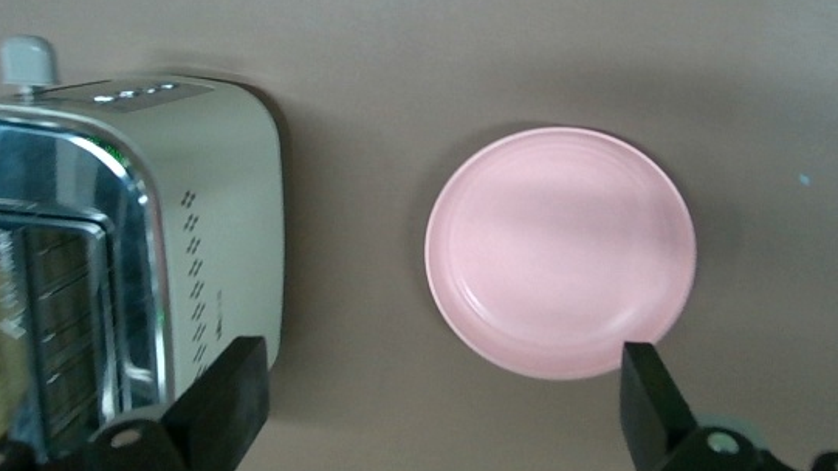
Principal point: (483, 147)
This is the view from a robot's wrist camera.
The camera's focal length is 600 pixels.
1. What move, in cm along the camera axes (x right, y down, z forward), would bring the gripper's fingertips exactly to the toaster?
[-16.0, -4.3, 12.5]
